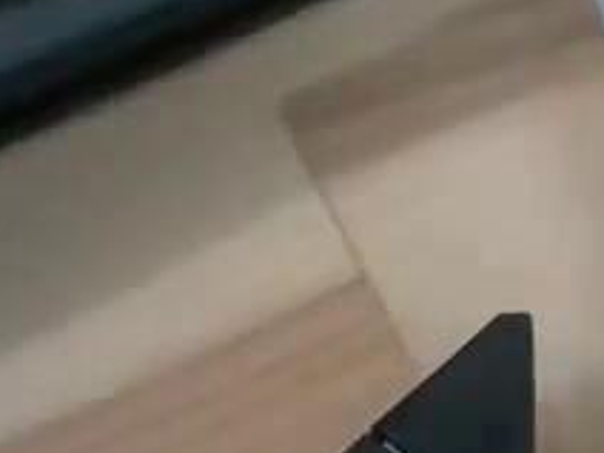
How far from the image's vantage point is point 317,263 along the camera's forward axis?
11.7cm

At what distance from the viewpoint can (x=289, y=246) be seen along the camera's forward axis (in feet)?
0.385

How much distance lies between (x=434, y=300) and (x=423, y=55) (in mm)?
32

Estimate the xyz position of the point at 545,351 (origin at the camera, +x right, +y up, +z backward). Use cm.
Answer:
(3.0, -1.6, -11.3)

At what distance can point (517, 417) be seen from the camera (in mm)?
80

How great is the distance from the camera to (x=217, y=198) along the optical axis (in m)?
0.119

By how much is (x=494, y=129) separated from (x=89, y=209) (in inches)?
1.99

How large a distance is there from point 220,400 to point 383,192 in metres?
0.031

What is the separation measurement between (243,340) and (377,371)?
0.64 inches

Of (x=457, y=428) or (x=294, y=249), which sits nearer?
(x=457, y=428)

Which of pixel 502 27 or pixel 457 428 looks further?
pixel 502 27

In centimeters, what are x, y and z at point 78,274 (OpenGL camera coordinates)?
(-2.5, -0.6, -11.9)

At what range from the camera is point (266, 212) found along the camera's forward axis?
11.8 cm

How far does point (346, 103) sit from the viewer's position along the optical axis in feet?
0.394

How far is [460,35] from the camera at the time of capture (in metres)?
0.121

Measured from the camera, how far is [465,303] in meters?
0.115

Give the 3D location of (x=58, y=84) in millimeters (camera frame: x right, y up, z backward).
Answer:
(-28, 17, -121)

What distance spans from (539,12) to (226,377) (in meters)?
0.062

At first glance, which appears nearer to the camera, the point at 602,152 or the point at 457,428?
the point at 457,428

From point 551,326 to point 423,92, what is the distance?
0.113 feet

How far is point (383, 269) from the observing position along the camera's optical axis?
0.116 metres
